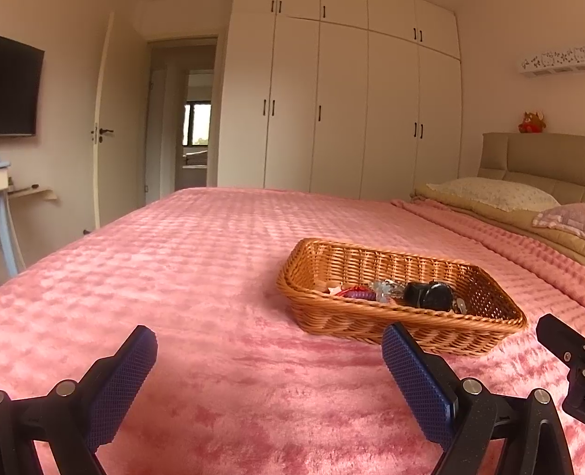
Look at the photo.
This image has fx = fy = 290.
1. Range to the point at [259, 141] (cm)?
204.5cm.
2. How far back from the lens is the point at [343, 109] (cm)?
203.9cm.
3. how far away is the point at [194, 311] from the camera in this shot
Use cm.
30.2cm.
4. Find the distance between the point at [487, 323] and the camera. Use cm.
22.4cm.
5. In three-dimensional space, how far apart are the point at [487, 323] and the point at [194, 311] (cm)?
31.3cm.
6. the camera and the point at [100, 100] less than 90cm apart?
No.
